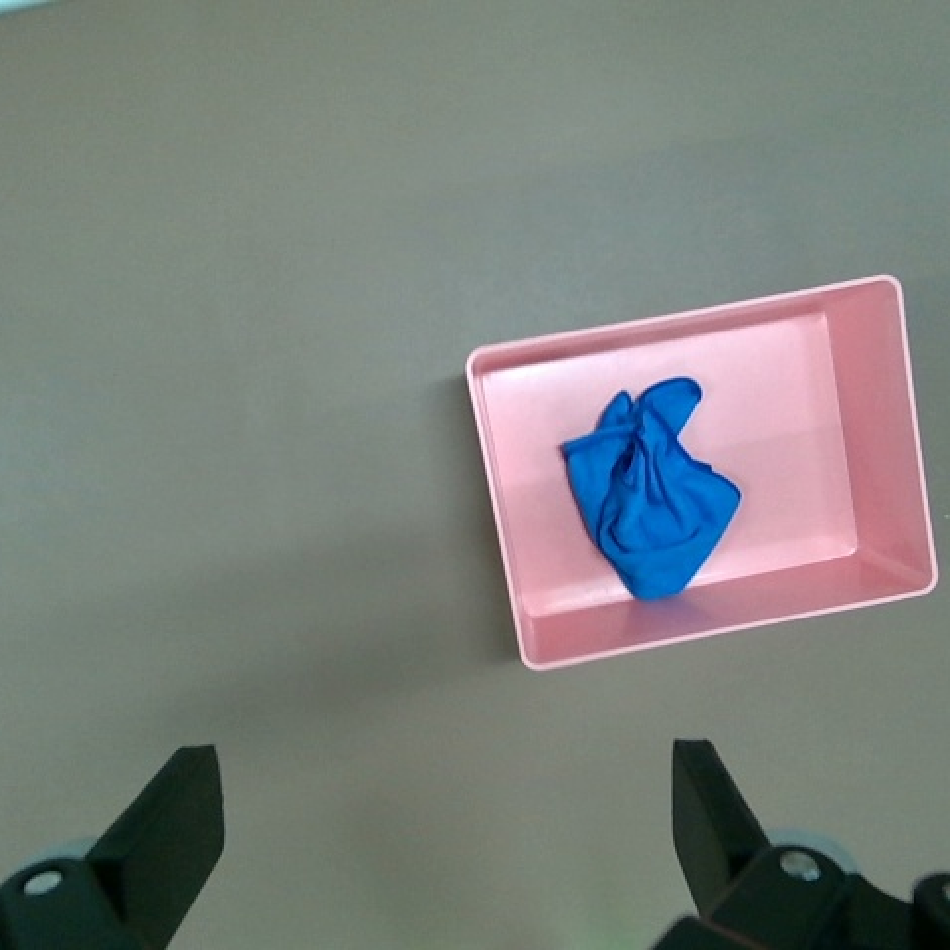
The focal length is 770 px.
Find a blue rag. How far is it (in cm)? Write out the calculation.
Pixel: (652, 495)
Opposite edges: (619, 395), (689, 580)
Size in pixels = sqrt((689 - 619)^2 + (580 - 395)^2) = 198 px
Actual size: about 16.5 cm
Distance = focal length * actual size / size in pixels = 770 * 16.5 / 198 = 64.2 cm
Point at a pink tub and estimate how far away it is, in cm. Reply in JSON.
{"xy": [879, 446], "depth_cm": 60.9}
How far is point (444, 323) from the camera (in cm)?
63.6
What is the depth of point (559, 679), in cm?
67.1
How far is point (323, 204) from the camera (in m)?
0.622
